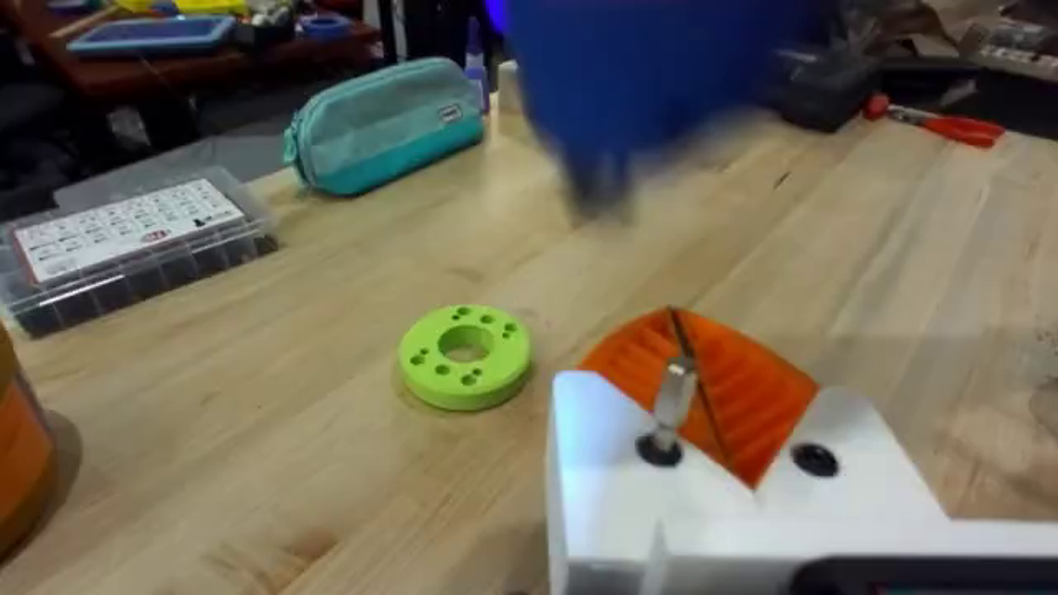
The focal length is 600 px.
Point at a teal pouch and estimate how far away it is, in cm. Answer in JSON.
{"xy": [377, 119], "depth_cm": 62.0}
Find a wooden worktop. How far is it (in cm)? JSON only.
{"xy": [300, 463], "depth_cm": 35.0}
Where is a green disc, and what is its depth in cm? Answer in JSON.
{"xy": [465, 354], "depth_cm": 42.1}
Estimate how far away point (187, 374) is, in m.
0.407
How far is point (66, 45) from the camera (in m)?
1.346
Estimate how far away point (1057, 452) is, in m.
0.367
